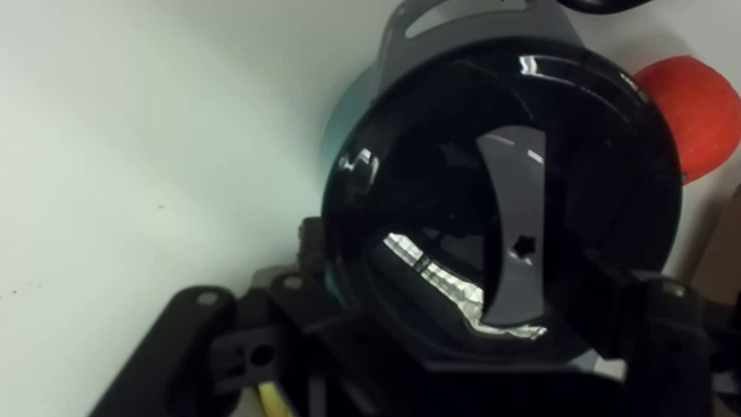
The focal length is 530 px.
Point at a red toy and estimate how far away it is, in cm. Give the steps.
Position in the image: (701, 117)
Edges: (673, 57), (722, 163)
Size in pixels = sqrt((722 - 673)^2 + (163 - 57)^2) = 117 px
True size ≈ 4.6 cm
Distance = focal length * true size / size in pixels = 530 * 4.6 / 117 = 20.8 cm
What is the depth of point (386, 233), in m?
0.164
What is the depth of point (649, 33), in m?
0.236
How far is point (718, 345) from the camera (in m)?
0.112
